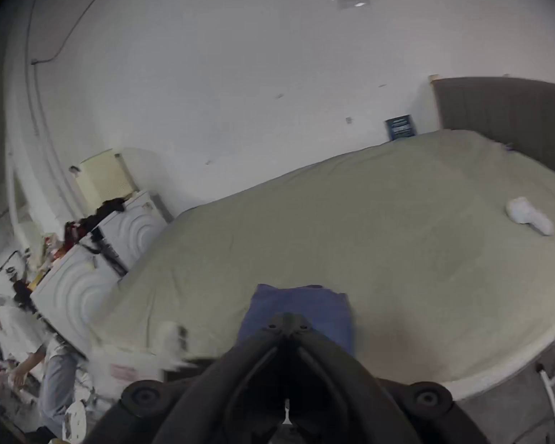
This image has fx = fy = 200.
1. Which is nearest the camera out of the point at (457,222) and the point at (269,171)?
the point at (457,222)
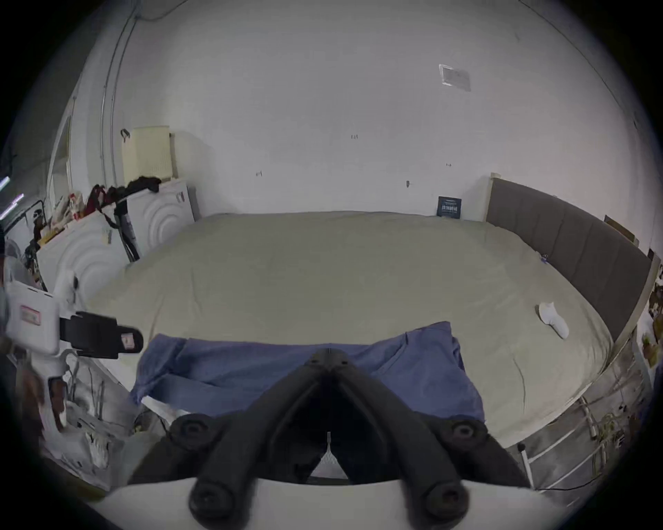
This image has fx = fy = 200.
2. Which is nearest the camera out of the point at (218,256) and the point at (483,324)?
the point at (483,324)
